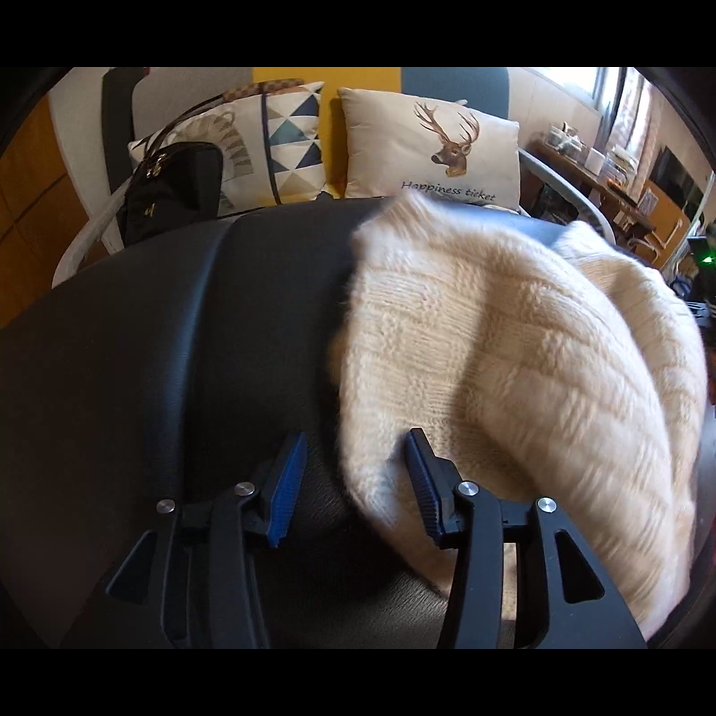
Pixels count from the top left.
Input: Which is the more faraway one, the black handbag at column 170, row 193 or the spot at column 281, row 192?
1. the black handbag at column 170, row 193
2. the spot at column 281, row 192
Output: 2
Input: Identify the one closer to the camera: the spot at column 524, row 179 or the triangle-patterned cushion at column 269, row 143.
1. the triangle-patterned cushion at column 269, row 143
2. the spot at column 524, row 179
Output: 1
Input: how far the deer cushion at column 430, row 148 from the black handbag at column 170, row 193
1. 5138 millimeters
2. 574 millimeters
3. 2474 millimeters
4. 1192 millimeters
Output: 2
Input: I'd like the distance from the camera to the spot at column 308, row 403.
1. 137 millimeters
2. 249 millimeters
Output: 1
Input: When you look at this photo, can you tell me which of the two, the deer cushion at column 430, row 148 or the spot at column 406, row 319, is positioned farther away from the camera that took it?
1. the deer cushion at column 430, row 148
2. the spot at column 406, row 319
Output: 1
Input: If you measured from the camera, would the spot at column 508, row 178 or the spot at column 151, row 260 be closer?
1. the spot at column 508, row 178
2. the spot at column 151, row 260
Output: 2
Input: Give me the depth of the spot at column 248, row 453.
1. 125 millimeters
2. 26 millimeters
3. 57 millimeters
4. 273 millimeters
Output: 1
